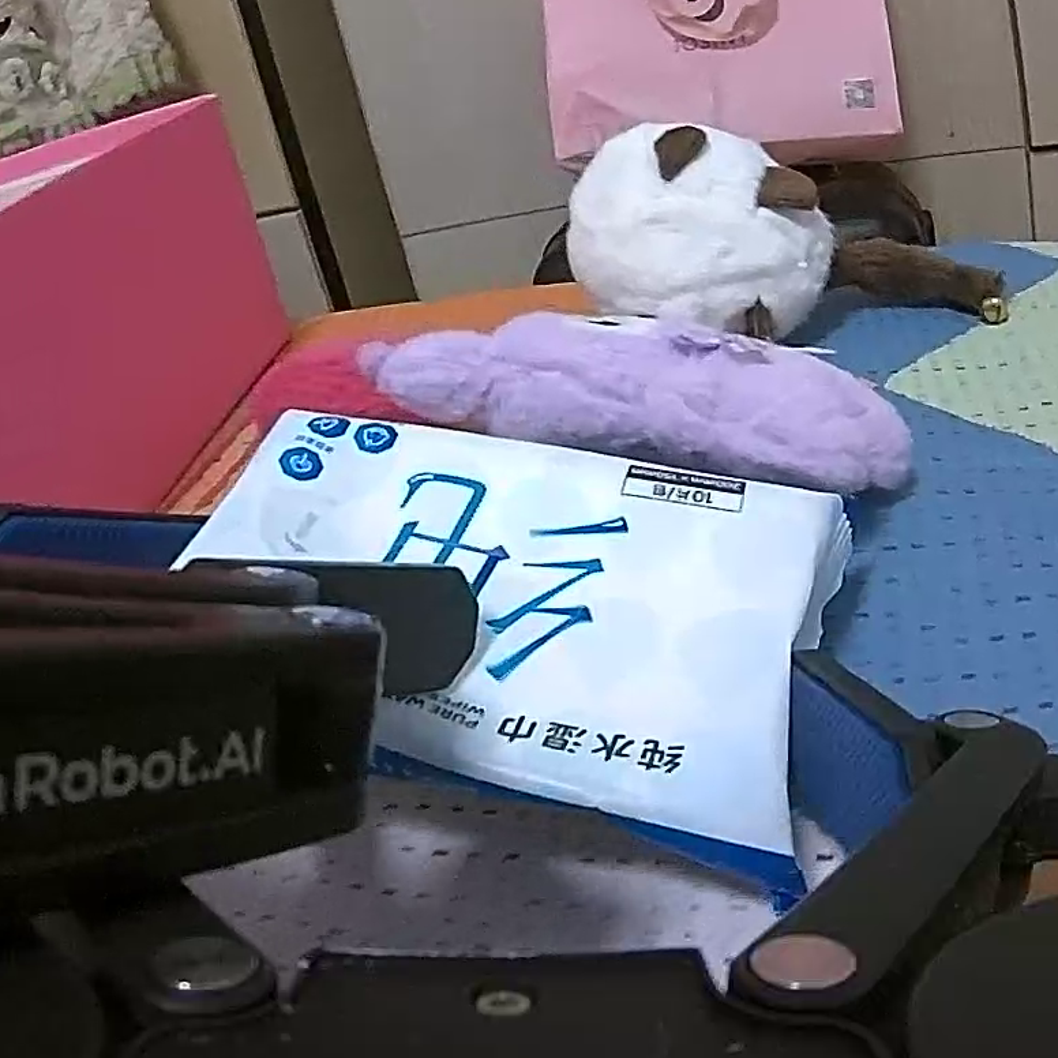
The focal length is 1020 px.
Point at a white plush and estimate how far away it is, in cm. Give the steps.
Pixel: (689, 248)
Edges: (570, 206), (833, 246)
Size in pixels = sqrt((833 - 570)^2 + (246 - 206)^2) = 266 px
Real size ≈ 8.2 cm
Depth = focal length * real size / size in pixels = 1020 * 8.2 / 266 = 31.4 cm
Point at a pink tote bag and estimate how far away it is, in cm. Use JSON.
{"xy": [734, 8], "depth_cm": 83.2}
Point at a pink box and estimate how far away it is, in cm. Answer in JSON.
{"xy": [37, 329], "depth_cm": 26.7}
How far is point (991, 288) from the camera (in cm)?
29.9
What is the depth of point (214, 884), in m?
0.171
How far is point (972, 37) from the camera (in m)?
0.886
